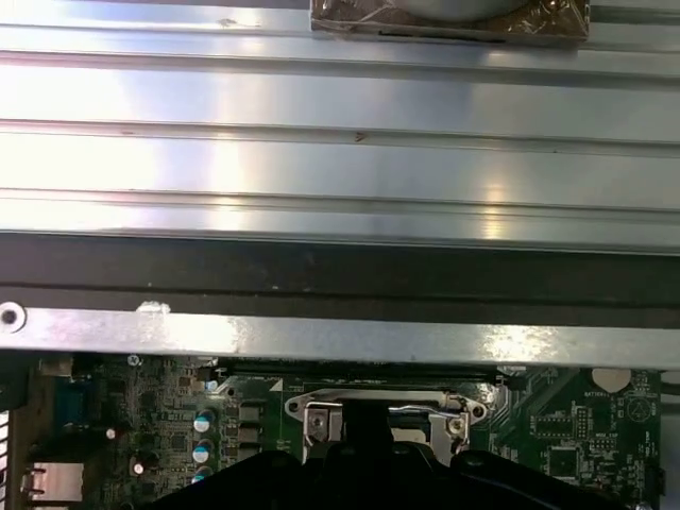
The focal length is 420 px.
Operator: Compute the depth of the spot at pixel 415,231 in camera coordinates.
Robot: 24.3 cm.
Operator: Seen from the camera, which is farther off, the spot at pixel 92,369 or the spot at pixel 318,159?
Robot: The spot at pixel 318,159.
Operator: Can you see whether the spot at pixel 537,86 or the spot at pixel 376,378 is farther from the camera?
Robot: The spot at pixel 537,86.
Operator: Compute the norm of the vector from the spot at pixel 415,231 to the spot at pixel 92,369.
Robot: 18.6 cm.
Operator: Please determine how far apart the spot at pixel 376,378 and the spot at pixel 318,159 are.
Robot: 12.6 cm.
